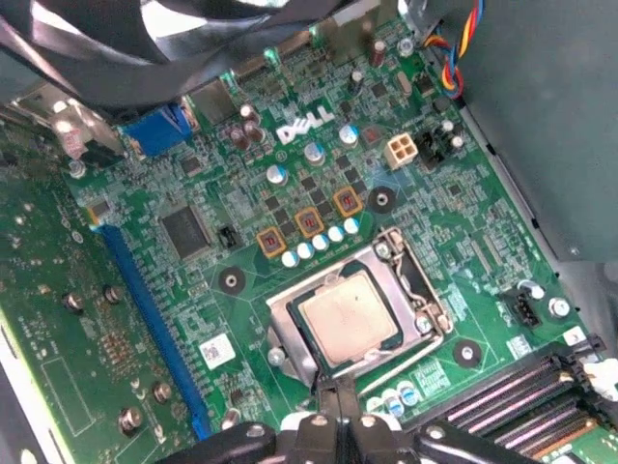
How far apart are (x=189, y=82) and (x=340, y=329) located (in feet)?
0.359

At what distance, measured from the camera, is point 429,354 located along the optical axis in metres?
0.166

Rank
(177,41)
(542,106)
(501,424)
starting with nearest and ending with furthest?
(177,41)
(542,106)
(501,424)

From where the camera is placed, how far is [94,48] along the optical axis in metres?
0.101

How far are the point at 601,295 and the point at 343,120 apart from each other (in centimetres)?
14.3

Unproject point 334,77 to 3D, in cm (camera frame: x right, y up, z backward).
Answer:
(1.2, 7.3, -17.5)

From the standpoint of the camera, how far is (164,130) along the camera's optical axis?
16.0cm

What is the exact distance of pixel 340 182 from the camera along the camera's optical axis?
17.2 centimetres

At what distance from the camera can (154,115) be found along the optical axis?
0.147m

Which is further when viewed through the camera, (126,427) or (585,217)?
(585,217)

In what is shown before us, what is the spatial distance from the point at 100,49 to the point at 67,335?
0.273 feet

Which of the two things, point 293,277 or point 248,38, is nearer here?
point 248,38

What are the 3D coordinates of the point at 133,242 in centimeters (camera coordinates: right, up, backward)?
(-8.0, -0.2, -17.3)

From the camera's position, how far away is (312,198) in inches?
6.73

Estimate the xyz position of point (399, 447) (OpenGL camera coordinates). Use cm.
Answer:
(2.1, -4.8, -8.7)

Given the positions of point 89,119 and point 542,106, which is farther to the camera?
point 89,119

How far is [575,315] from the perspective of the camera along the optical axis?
164 mm

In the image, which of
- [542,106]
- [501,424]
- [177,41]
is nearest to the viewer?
[177,41]

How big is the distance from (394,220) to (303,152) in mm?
51

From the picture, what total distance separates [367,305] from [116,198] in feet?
0.405

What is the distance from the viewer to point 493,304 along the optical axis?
6.55 inches

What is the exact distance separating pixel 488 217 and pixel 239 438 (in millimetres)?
137

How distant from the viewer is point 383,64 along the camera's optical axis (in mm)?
175
